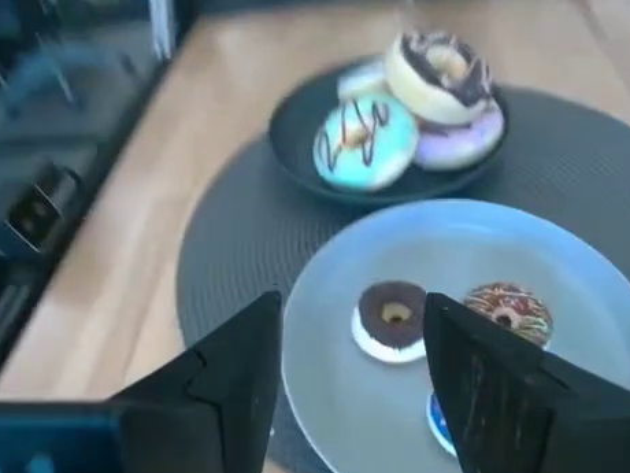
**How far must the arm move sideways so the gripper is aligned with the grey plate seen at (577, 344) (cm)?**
Right: 12.9 cm.

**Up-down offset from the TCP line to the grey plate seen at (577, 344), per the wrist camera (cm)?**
Down: 7.7 cm.

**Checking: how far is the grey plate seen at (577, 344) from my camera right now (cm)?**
23.8 cm.

